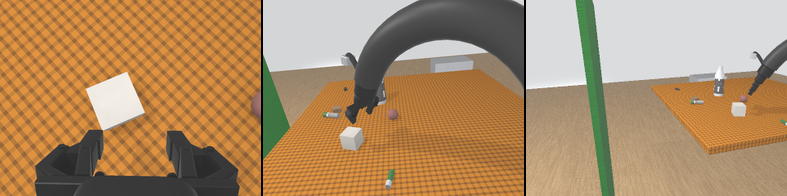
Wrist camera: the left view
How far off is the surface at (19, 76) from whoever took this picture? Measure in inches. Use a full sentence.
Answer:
The camera is separated from the surface at (19, 76) by 10.8 inches.
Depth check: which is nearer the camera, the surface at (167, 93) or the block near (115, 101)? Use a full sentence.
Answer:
Checking the surface at (167, 93) against the block near (115, 101), the one with less depth is the block near (115, 101).
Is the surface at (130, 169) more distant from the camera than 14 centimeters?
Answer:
Yes.
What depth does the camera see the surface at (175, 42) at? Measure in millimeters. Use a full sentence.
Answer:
The distance from the camera to the surface at (175, 42) is 283 millimeters.
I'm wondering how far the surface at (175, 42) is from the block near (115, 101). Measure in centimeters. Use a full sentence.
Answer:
The vector from the block near (115, 101) to the surface at (175, 42) has a length of 13.4 centimeters.
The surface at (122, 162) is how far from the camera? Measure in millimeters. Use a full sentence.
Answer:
Relative to the camera, the surface at (122, 162) sits at a depth of 256 millimeters.
